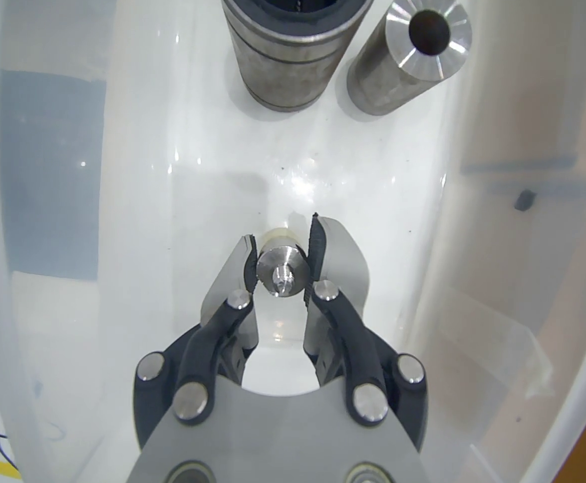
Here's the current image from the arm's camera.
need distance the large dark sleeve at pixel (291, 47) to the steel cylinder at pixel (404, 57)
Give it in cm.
4.8 cm
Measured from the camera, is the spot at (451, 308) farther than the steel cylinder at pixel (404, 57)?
Yes
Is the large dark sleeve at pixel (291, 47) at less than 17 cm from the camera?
Yes
